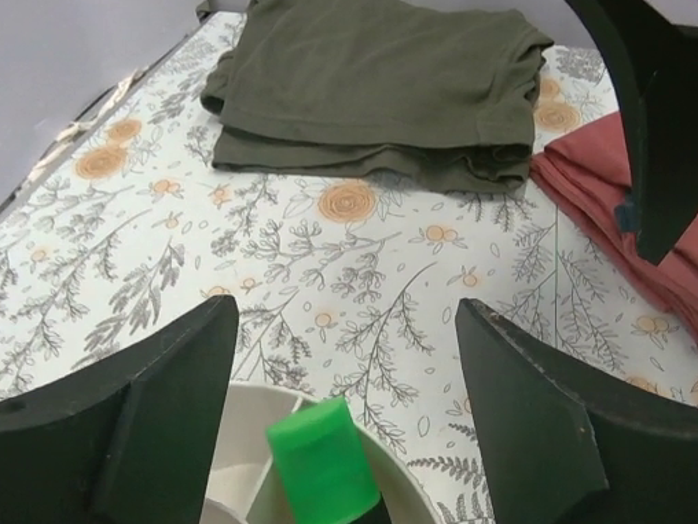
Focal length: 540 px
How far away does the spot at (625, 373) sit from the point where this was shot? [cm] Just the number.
27.5
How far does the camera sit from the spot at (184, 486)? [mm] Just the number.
106
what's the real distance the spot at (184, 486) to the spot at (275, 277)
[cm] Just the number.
22.9
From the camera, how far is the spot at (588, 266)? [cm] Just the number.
32.0
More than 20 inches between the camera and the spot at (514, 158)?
No.
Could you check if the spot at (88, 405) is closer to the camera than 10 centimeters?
Yes.
